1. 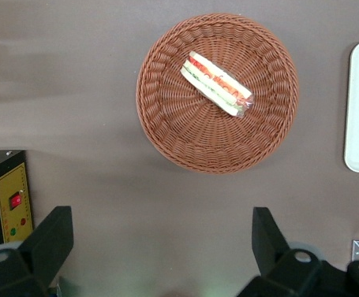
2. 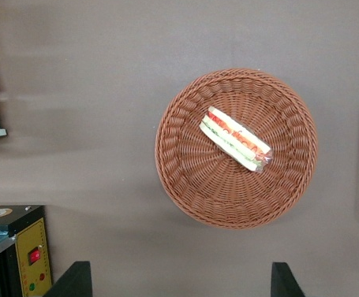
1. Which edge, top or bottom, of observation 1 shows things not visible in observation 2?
bottom
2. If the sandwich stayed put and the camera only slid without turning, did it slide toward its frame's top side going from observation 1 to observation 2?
yes
